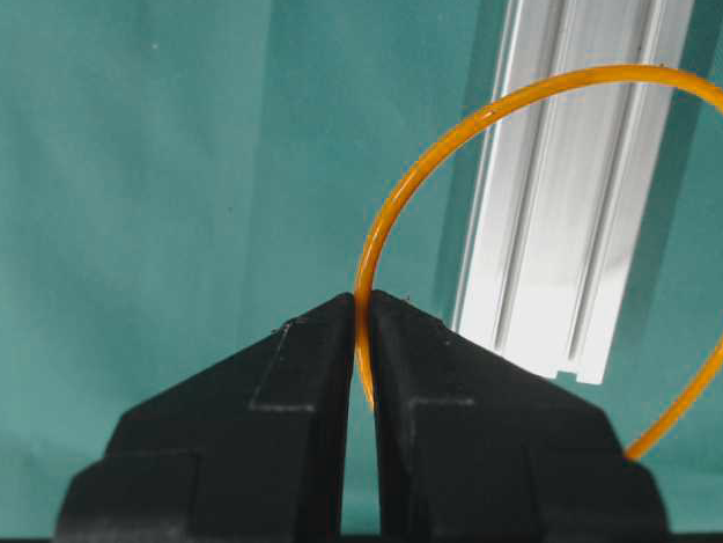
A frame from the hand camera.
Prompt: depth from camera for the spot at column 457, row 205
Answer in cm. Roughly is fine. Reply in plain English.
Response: The camera is separated from the spot at column 457, row 205 by 31 cm.

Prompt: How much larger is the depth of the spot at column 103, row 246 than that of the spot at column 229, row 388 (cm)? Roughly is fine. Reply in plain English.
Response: The depth of the spot at column 103, row 246 exceeds that of the spot at column 229, row 388 by 23 cm.

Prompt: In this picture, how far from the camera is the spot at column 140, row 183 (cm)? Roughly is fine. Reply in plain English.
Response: Seen from the camera, the spot at column 140, row 183 lies at a depth of 31 cm.

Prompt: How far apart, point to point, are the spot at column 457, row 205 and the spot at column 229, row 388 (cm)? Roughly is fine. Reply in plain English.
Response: The segment joining the spot at column 457, row 205 and the spot at column 229, row 388 has a length of 23 cm.

